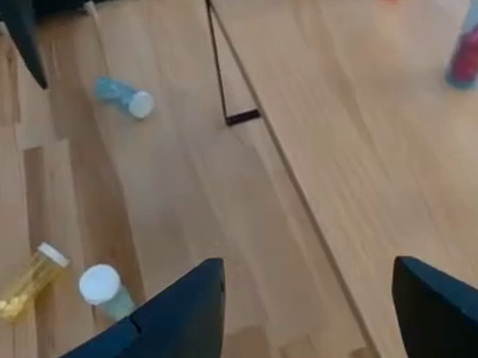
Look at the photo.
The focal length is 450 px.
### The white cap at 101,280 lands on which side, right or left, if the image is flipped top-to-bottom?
left

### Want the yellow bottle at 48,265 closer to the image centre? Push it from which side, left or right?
left

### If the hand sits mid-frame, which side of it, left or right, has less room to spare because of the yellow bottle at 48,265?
left

